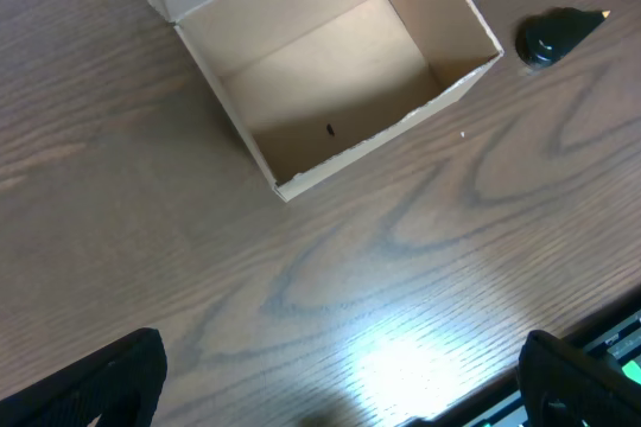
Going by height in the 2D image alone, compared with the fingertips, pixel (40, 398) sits lower.
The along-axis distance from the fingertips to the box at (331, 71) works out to 32.0 centimetres.
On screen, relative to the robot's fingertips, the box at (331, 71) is higher.
